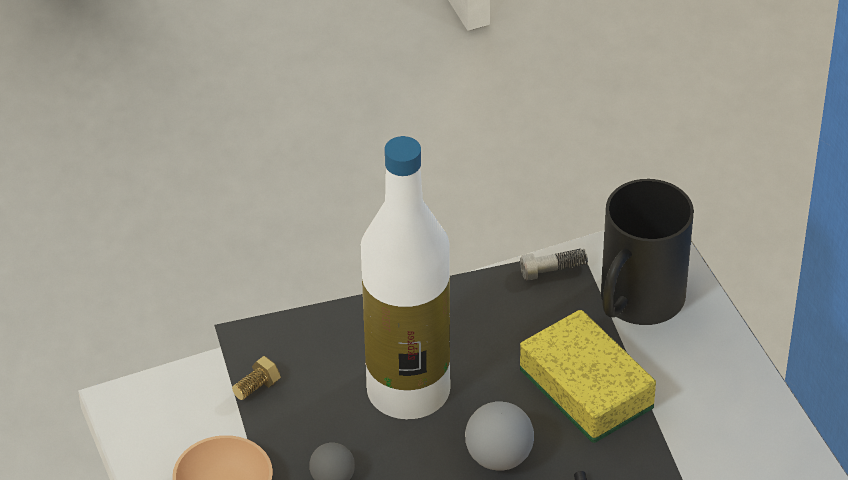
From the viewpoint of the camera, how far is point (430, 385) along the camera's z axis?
7.297ft

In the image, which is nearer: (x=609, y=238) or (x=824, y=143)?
(x=609, y=238)

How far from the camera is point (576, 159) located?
3.633 meters

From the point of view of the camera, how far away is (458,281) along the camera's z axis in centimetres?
236.5

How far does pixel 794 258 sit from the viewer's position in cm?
349.1

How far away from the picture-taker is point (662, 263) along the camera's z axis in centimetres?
226.6

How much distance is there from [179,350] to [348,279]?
10.23 inches

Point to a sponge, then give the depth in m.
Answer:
(587,375), 2.233 m

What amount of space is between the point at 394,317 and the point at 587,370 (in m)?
0.197

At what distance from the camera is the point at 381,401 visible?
2244 mm

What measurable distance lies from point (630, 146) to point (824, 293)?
3.665 ft

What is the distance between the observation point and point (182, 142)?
12.031 feet

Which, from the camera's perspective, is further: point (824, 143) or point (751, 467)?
point (824, 143)

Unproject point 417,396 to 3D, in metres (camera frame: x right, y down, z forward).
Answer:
(-0.006, 0.139, 2.228)

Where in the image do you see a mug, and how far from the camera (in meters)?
(646, 251), 2.253 meters

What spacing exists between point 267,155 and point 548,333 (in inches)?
56.49

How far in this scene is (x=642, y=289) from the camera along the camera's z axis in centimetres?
228.9

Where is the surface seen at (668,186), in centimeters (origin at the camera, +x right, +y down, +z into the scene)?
(22.4, -4.9, 229.4)

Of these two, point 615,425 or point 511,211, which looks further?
point 511,211
